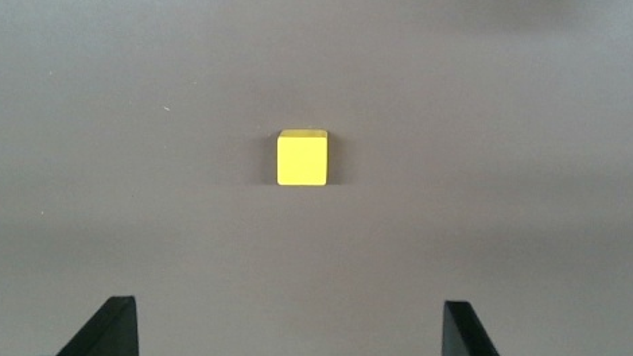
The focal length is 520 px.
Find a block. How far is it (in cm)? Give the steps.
Location: (302, 157)
Edges: (303, 130), (303, 185)
Size in the image = 185 - 130 = 55 px
Physical size ≈ 5.6 cm
Depth = focal length × physical size / size in the image = 520 × 5.6 / 55 = 52.9 cm
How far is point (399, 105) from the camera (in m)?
0.561
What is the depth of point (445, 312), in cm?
15.1
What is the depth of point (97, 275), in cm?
59.8
